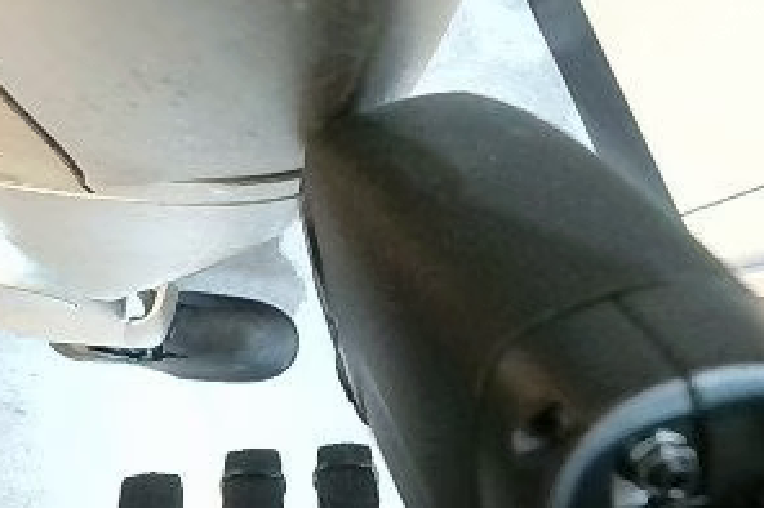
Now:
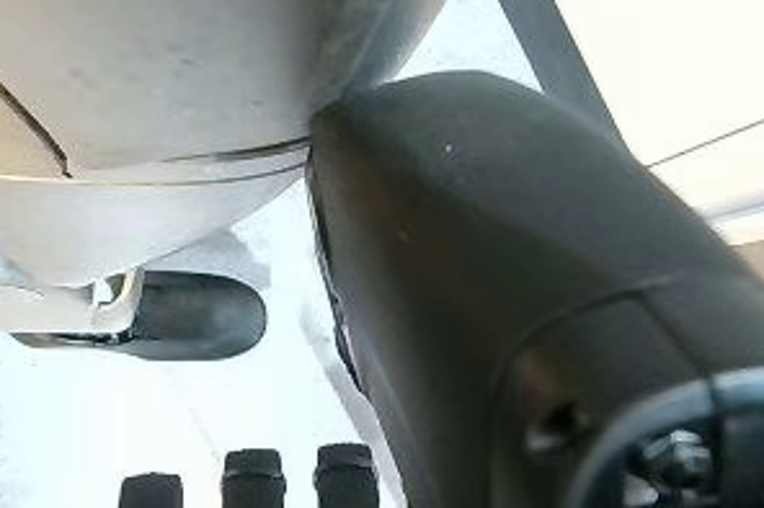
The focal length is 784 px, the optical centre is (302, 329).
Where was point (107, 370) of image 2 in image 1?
[140, 385]
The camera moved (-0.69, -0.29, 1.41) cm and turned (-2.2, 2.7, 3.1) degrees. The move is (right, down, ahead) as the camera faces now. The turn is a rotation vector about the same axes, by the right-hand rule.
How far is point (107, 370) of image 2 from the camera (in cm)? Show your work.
Same point in image 1: (140, 385)
Lens distortion: small
With the camera's turn undone = (140, 385) rotated by (2.2, -2.7, -3.1) degrees = (104, 365)
Shift in y = 365 - 370 = -5 px, too small to triangulate
Depth ≈ 76.1 cm
